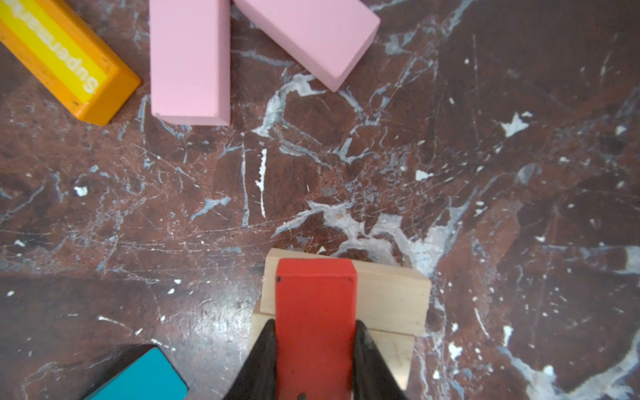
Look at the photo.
**Please tell me the depth of the point at 511,87 as seen from the camera.**
11.0 cm

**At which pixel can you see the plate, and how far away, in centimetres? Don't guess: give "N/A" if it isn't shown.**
N/A

**What's the depth to the point at 254,61?**
11.0 cm

**Find the marble tabletop and give the pixel. Don't guess: give "N/A" if it isn't shown.**
485,173

**Find an orange block and give the pixel. Don't guess: give "N/A" if it isn't shown.**
66,66

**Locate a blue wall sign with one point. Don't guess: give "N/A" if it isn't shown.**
N/A

